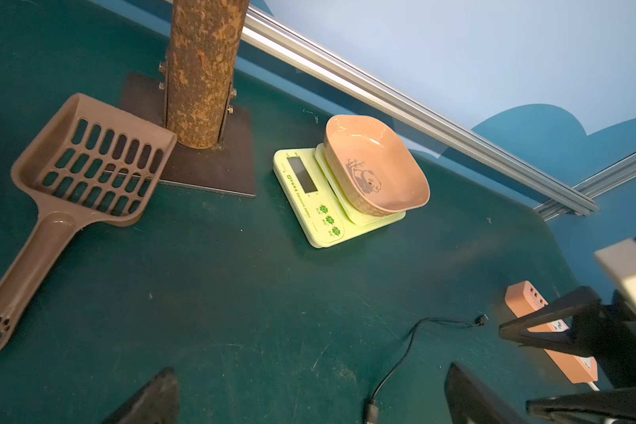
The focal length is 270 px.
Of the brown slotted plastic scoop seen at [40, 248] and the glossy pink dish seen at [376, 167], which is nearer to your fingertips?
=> brown slotted plastic scoop
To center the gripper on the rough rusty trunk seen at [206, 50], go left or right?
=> left
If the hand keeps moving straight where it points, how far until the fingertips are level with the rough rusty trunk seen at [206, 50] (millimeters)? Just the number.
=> 186
